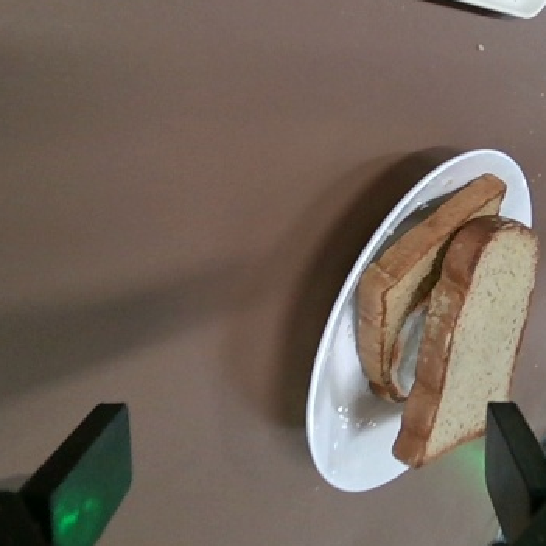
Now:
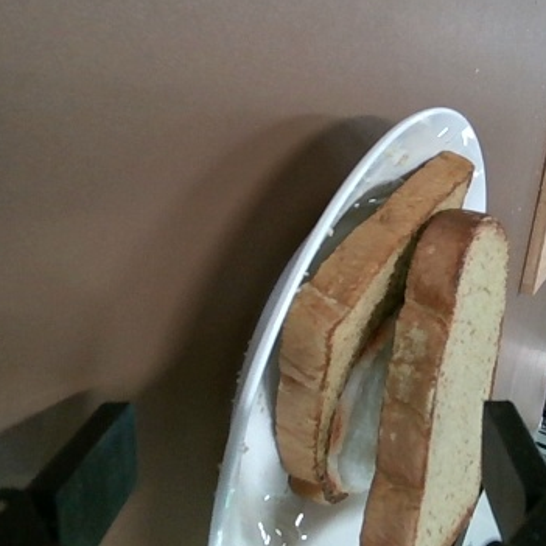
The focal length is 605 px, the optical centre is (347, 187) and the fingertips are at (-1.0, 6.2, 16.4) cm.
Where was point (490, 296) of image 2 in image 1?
[515, 276]
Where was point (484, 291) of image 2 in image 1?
[506, 273]
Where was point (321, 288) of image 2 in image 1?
[381, 267]
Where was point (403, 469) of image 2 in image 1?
[430, 380]
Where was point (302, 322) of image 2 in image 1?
[368, 286]
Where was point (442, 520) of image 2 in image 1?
[463, 419]
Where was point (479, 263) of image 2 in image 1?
[499, 255]
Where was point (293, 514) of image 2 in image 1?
[371, 405]
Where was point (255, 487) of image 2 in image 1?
[345, 384]
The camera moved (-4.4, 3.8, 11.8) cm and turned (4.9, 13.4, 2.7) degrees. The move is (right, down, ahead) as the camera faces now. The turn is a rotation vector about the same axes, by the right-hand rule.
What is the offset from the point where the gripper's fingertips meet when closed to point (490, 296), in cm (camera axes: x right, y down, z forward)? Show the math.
Match in image 1: (515, 276)
Lens distortion: small
With the camera's turn undone = (515, 276) rotated by (-4.9, -13.4, -2.7) degrees = (376, 321)
Shift in x = 376 − 490 = -114 px
Pixels from centre = 376 − 347 = 29 px
Depth = (focal length × move right − pixels from centre × move ahead) ÷ shift = (605 × (-4.4) − 29 × 11.8) ÷ (-114) = (-2662 − 342.2) ÷ (-114) = -3004.2 ÷ (-114) = 26.4 cm
Right of the camera = (x − centre x) × depth ÷ focal length = (490 − 347) × 26.4 ÷ 605 = 6.2 cm
Down from the camera = (y − centre y) × depth ÷ focal length = (296 − 187) × 26.4 ÷ 605 = 4.8 cm
Offset = (right, down, depth) − fingertips = (6.2, 4.8, 26.4) − (-1.0, 6.2, 16.4) = (7.2, -1.4, 10.0) cm
Between the fingers? no
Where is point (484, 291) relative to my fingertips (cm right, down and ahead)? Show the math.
Match in image 1: (506, 273)
Lens distortion: small
With the camera's turn undone = (506, 273) rotated by (-4.9, -13.4, -2.7) degrees = (367, 319)
Shift in x = 367 − 484 = -117 px
Pixels from centre = 367 − 347 = 20 px
Depth = (focal length × move right − pixels from centre × move ahead) ÷ shift = (605 × (-4.4) − 20 × 11.8) ÷ (-117) = (-2662 − 236) ÷ (-117) = -2898 ÷ (-117) = 24.8 cm
Right of the camera = (x − centre x) × depth ÷ focal length = (484 − 347) × 24.8 ÷ 605 = 5.6 cm
Down from the camera = (y − centre y) × depth ÷ focal length = (291 − 187) × 24.8 ÷ 605 = 4.3 cm
Offset = (right, down, depth) − fingertips = (5.6, 4.3, 24.8) − (-1.0, 6.2, 16.4) = (6.6, -1.9, 8.4) cm
Between the fingers? no
